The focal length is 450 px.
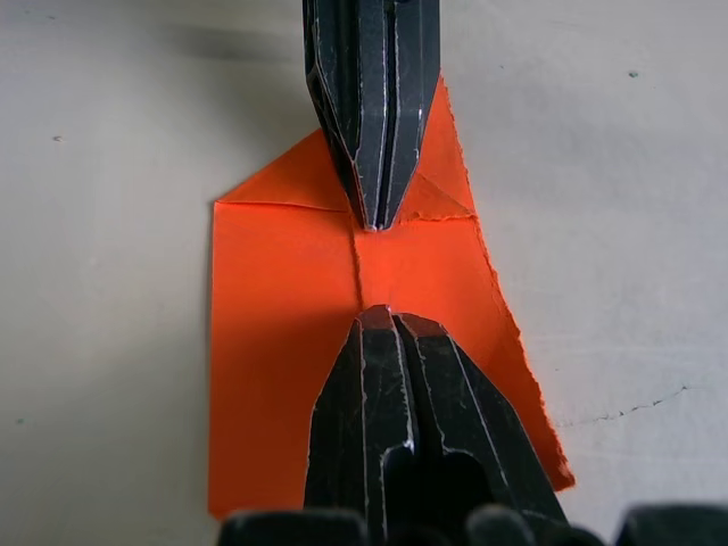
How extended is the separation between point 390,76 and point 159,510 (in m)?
0.104

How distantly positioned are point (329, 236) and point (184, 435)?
2.24 inches

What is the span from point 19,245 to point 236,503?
7.5 centimetres

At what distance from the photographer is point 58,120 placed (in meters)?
0.114

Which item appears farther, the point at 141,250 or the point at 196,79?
the point at 196,79

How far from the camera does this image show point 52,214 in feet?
0.342

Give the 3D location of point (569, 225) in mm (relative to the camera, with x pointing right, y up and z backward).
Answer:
(62, 14, -135)

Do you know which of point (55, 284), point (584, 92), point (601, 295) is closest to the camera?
point (55, 284)

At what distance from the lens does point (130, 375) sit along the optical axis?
94mm

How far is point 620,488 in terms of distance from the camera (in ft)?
0.339

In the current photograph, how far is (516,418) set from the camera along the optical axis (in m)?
0.065

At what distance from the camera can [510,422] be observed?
6.4 centimetres

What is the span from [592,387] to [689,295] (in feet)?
0.165

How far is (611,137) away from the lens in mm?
158

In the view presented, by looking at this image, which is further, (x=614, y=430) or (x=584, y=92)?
(x=584, y=92)

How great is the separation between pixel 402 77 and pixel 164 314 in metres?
0.078

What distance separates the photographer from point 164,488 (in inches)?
3.38

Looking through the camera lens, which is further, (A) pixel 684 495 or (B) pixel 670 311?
(B) pixel 670 311

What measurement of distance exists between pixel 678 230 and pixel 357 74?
11.7 centimetres

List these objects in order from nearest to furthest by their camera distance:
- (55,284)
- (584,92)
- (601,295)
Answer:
1. (55,284)
2. (601,295)
3. (584,92)

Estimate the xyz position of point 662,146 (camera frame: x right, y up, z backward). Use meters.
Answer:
(0.109, 0.046, -0.161)

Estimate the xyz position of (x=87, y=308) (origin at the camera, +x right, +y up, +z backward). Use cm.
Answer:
(-6.2, -0.8, -9.7)

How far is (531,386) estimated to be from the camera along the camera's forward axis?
0.109 meters
